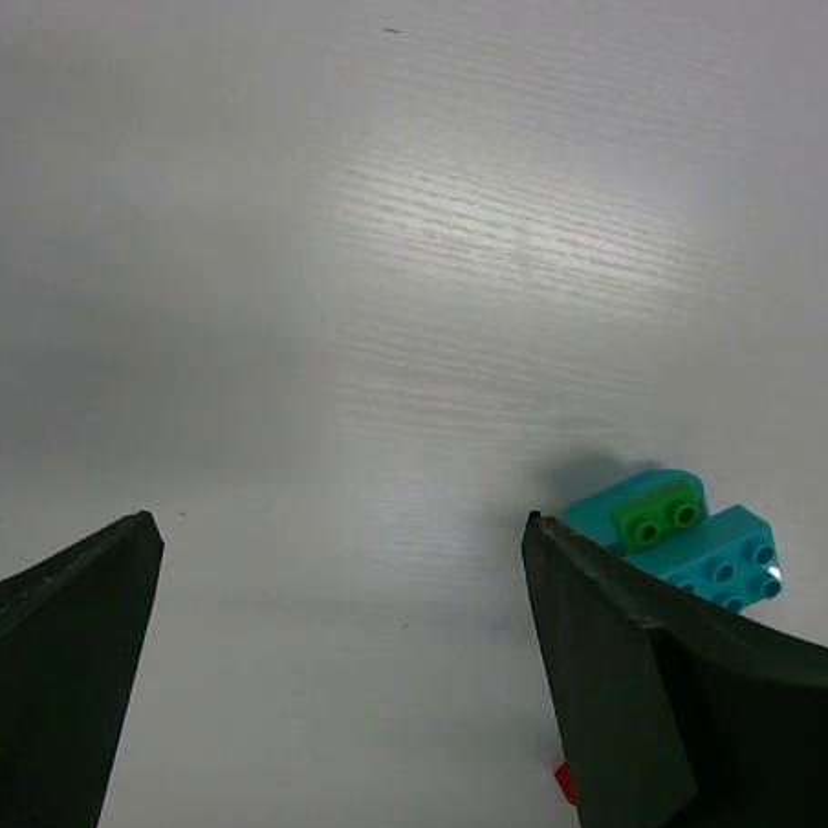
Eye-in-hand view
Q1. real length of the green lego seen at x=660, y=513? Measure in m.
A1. I'd say 0.034 meters.

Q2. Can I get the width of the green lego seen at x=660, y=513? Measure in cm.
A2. Probably around 1.8 centimeters.

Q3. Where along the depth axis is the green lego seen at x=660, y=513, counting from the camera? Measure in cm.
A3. 27.3 centimeters.

